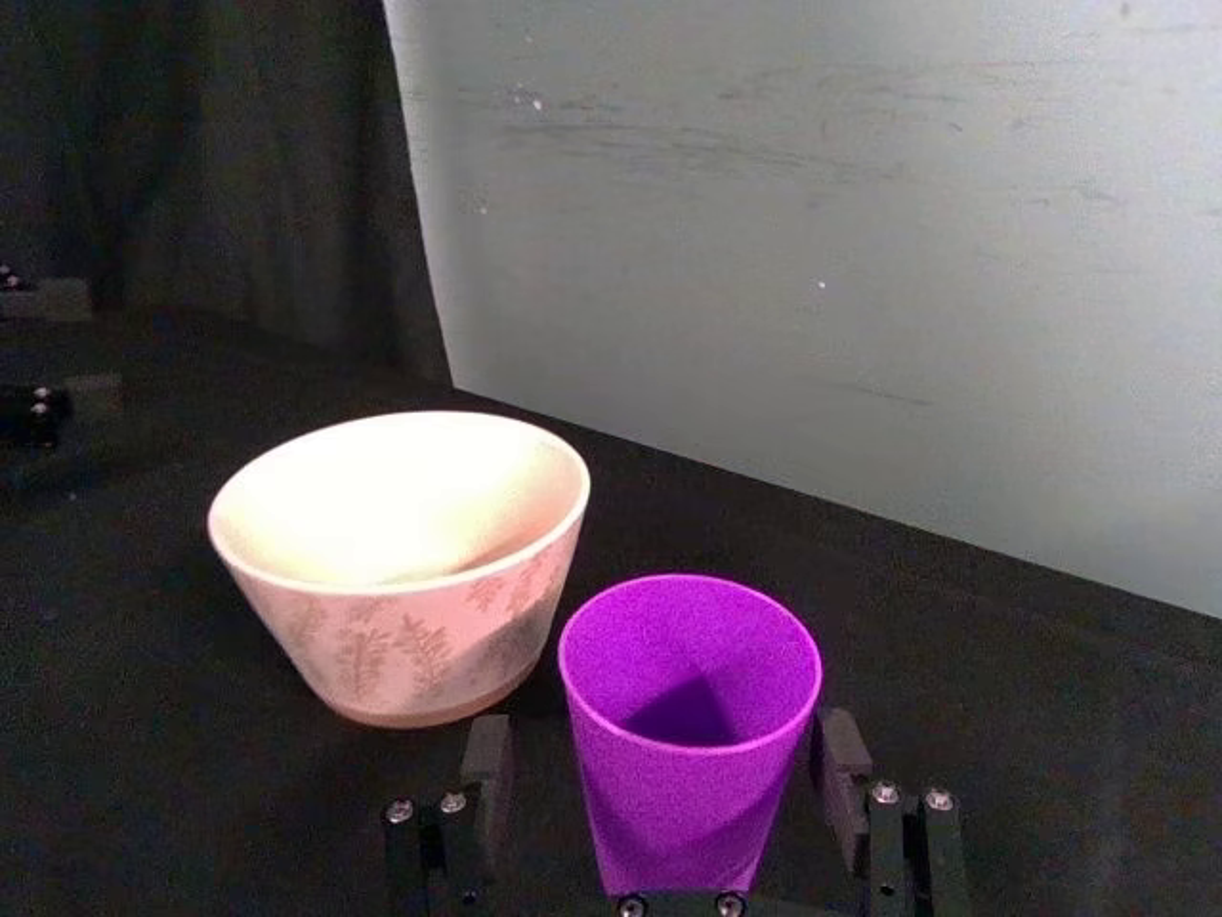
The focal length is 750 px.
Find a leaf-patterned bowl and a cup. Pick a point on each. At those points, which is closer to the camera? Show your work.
Leaf-patterned bowl: pixel (396, 545), depth ≈ 33.4 cm
Cup: pixel (694, 677), depth ≈ 22.7 cm
Compare the depths: 22.7 < 33.4
Answer: cup
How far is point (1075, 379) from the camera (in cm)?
58.5
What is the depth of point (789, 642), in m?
0.20
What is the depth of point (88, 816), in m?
0.24
